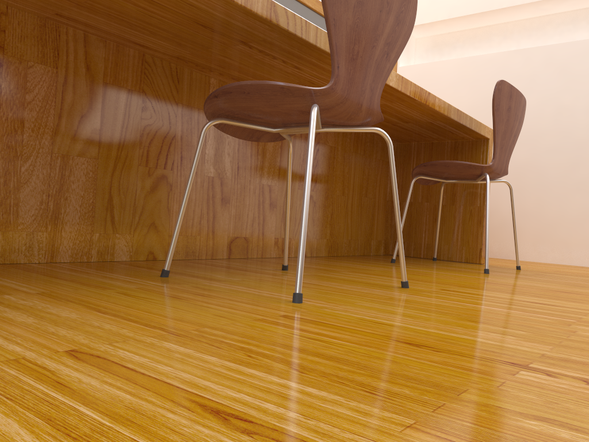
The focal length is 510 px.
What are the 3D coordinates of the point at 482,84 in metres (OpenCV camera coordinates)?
(1.13, -0.82, 3.05)

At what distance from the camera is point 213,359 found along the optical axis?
48 centimetres

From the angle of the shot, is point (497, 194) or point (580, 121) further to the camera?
point (497, 194)

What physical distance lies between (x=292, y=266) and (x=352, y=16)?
775 millimetres

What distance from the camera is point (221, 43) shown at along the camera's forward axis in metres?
1.24

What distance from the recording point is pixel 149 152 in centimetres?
140

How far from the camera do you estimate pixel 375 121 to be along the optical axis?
115cm

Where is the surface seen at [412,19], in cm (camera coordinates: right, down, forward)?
(27, -46, 116)

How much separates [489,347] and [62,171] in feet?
3.35

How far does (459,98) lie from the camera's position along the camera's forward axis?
313 cm

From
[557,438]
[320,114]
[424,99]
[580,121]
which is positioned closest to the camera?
[557,438]

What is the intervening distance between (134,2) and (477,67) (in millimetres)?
2537

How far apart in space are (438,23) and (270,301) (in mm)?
2964

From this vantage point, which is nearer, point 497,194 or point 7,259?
point 7,259

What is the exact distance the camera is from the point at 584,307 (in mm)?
1044

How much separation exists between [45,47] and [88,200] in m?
0.36

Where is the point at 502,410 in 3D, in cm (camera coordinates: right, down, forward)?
(16, 15, 40)

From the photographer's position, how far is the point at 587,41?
8.92ft

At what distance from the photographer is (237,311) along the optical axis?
74cm

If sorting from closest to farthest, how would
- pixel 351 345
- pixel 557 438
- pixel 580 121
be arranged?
1. pixel 557 438
2. pixel 351 345
3. pixel 580 121

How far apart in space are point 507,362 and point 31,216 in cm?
104

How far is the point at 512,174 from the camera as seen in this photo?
2923 mm

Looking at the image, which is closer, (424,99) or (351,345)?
(351,345)
